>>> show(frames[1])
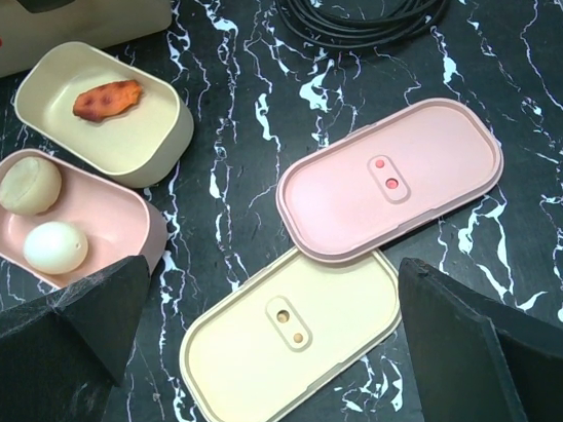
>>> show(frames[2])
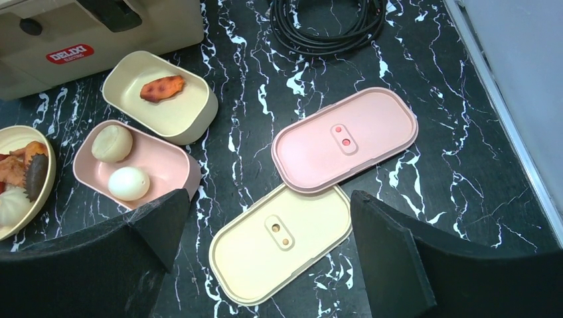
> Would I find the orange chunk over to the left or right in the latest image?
Left
